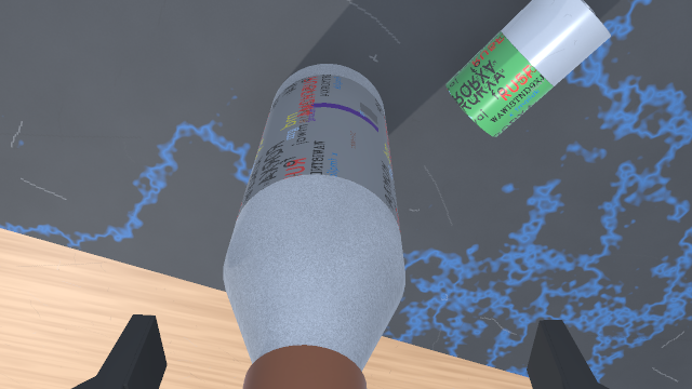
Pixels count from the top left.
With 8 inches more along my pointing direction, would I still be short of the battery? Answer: No
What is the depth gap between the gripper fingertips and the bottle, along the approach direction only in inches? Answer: 0.7 inches
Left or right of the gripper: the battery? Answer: Right
